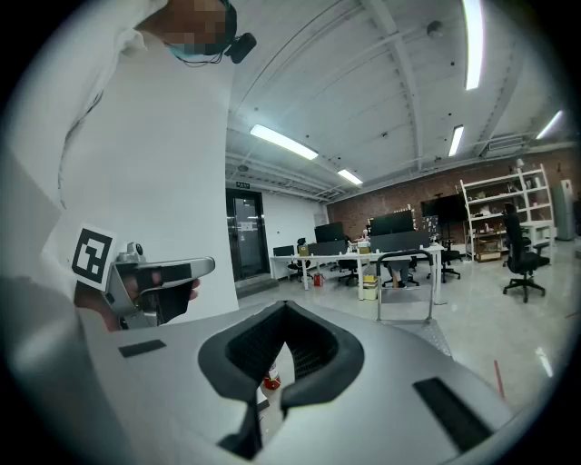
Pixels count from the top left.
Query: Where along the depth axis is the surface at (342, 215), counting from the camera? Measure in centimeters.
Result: It's roughly 493.0 centimeters from the lens.
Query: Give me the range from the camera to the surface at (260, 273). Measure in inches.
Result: Depth: 136.2 inches.
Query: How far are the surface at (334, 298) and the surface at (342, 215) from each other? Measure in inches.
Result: Roughly 138.7 inches.
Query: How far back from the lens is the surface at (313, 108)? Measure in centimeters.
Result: About 145.8 centimeters.
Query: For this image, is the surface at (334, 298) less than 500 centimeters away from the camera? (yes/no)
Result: yes
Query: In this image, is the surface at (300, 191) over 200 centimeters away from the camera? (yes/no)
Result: yes
